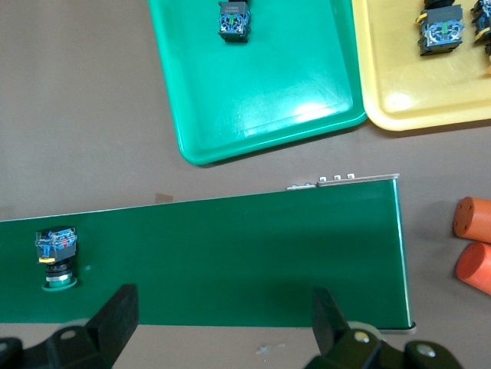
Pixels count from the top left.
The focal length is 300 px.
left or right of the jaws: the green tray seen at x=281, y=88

Pretty sure it's right.

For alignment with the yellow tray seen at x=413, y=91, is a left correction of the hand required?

Nope

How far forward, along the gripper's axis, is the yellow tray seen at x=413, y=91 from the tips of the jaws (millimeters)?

Approx. 199 mm.

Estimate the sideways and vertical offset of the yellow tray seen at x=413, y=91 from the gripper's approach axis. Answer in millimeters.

You'd move 207 mm right and 148 mm up.

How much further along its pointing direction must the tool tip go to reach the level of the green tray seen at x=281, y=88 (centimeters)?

24.3 cm from the fingertips.

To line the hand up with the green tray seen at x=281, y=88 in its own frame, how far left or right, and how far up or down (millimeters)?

It's 58 mm right and 160 mm up in the gripper's frame.

